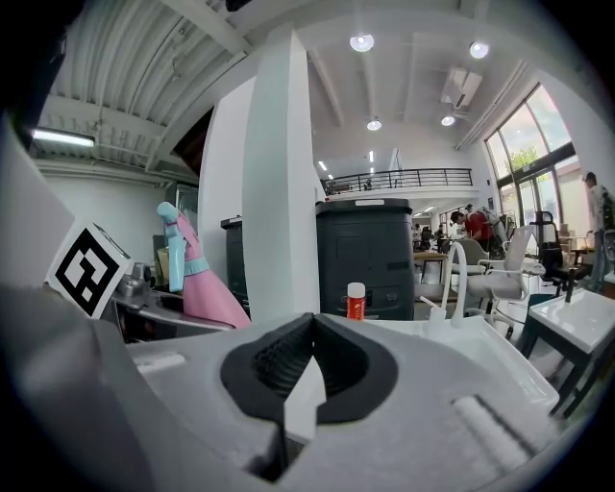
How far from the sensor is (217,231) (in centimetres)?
116.2

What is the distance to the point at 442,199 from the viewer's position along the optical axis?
4286 mm

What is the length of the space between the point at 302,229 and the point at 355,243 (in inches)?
11.60

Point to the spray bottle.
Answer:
(199, 276)

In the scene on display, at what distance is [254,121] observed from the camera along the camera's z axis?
0.490 m

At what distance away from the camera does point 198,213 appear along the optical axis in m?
1.044

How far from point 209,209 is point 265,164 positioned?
933 mm

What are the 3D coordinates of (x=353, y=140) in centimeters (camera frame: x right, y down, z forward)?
(175.6, -412.3, 503.1)

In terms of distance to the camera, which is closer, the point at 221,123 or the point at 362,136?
the point at 221,123

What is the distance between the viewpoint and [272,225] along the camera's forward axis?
0.467 meters

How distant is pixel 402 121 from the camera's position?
409.3 centimetres

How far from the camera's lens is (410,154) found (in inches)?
178.90

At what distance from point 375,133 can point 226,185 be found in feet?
19.944

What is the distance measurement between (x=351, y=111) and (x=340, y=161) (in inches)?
80.70

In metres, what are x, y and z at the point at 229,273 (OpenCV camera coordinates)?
(-0.639, 0.244, 1.053)

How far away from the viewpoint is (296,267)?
477 mm

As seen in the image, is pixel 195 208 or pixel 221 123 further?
pixel 195 208

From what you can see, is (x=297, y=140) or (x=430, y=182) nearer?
(x=297, y=140)
